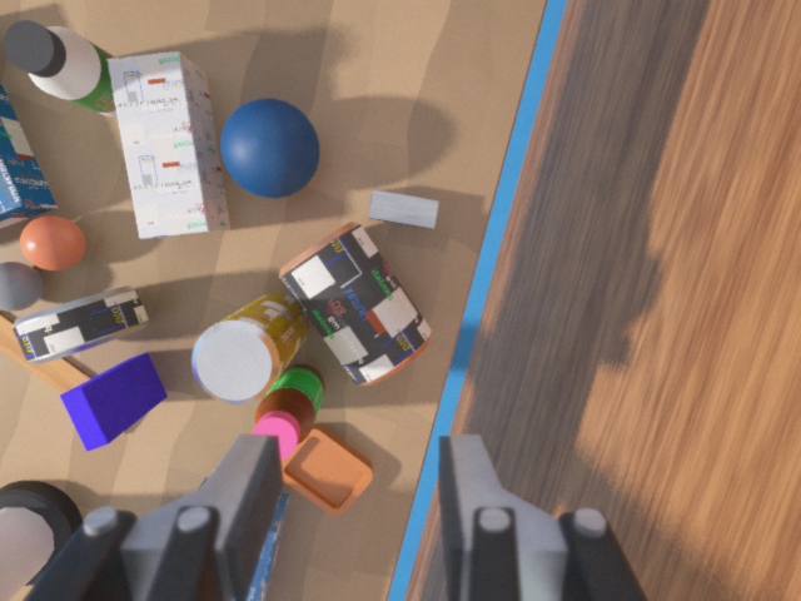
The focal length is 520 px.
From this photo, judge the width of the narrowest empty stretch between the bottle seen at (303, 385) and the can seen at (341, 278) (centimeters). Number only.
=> 2.9
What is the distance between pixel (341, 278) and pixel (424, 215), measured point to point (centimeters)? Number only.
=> 9.3
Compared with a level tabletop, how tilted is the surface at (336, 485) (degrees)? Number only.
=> 0
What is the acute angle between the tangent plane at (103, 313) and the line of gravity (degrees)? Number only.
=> 41
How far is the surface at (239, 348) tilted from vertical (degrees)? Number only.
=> 90
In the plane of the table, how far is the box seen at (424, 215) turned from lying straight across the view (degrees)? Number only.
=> 10
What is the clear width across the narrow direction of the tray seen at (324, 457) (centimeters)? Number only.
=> 4.3
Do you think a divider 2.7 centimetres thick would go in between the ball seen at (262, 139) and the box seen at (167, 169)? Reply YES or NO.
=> NO.
